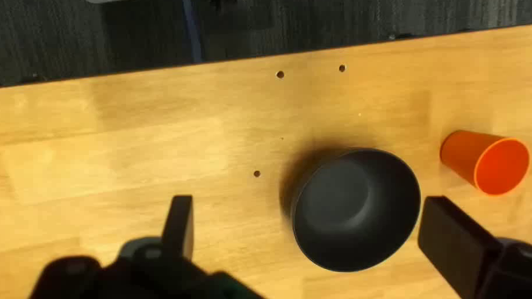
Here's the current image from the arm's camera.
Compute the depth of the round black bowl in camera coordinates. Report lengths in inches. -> 23.8 in
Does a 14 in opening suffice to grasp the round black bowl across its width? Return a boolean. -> true
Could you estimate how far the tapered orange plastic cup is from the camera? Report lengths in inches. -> 23.5 in
